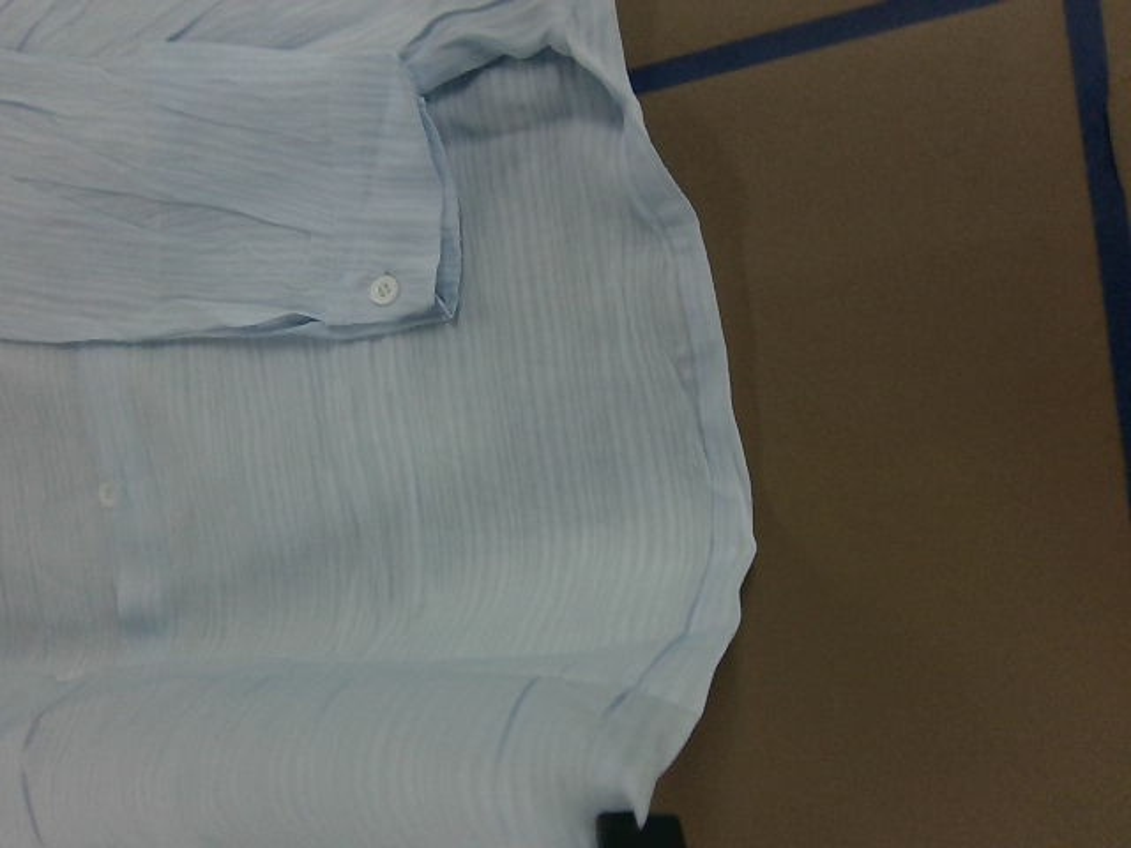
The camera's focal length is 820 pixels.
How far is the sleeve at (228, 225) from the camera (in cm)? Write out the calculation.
Real size ~ 12.2 cm
Endpoints: (225, 47), (230, 335)
Size in the image = sqrt((230 - 225)**2 + (335 - 47)**2) = 288 px
Depth = focal length * real size / size in the image = 820 * 12.2 / 288 = 34.7 cm
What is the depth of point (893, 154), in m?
0.27
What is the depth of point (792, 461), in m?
0.29
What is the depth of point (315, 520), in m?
0.35
